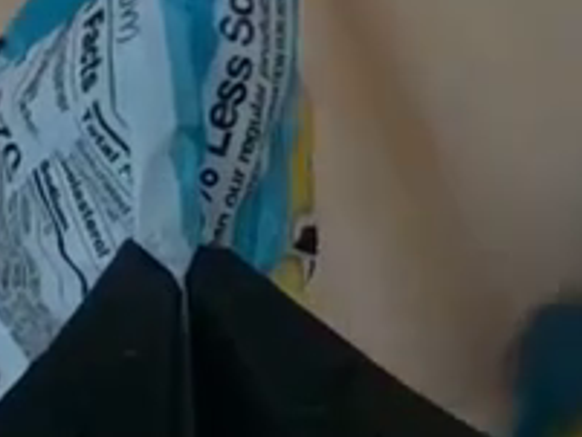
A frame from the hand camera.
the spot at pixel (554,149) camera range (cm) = 26.3
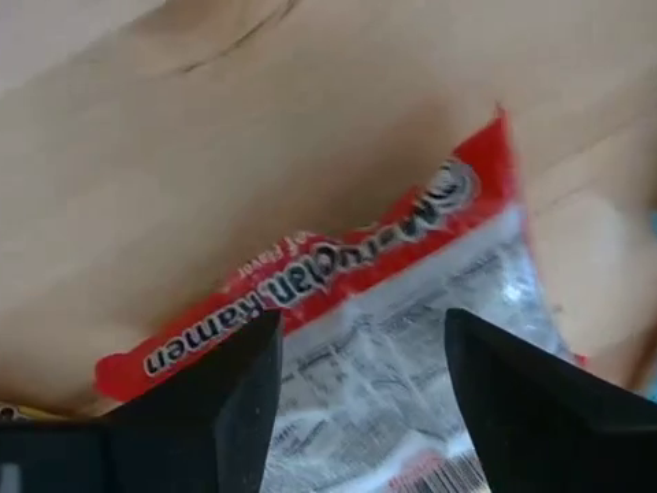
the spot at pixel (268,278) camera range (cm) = 11.8
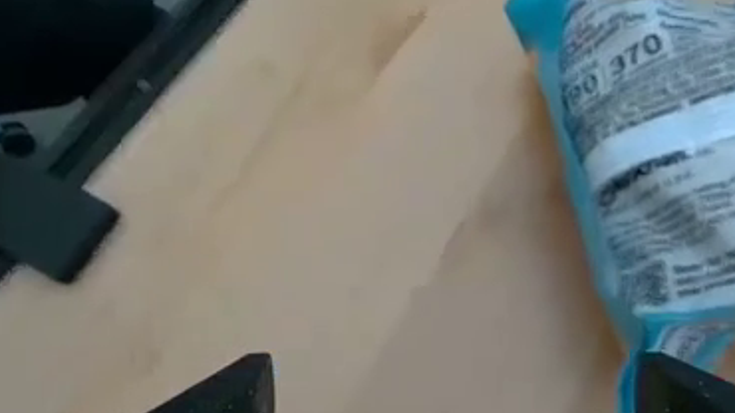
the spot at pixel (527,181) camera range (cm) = 17.7
